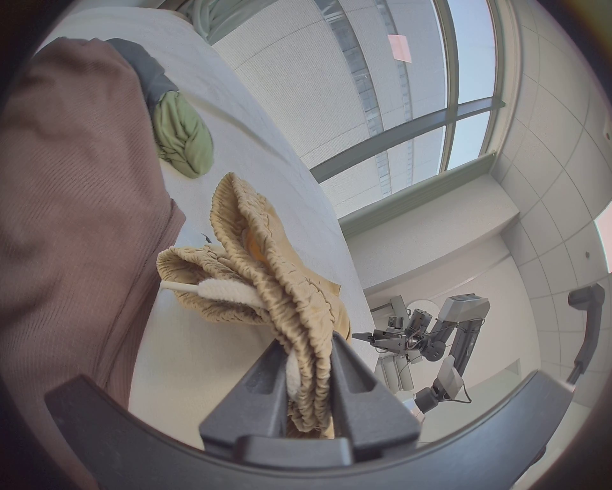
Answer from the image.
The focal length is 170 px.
Less than 200 cm from the camera: is that where the spot at (277, 118) is?
Answer: yes
How much is the distance from the spot at (411, 188) to the spot at (277, 118)? I need it in cm. Use a full sentence.
Answer: Measured in 3D, the distance from the spot at (411, 188) to the spot at (277, 118) is 167.0 cm.
Estimate the camera's range to the spot at (154, 218). I need it in cm. Use a full sentence.
Answer: The estimated depth of the spot at (154, 218) from the camera is 10.1 cm.
Which one is less deep in the scene, the spot at (419, 211) or the spot at (324, 106)? Use a full sentence.
Answer: Between the spot at (419, 211) and the spot at (324, 106), the lens is nearest to the spot at (324, 106).
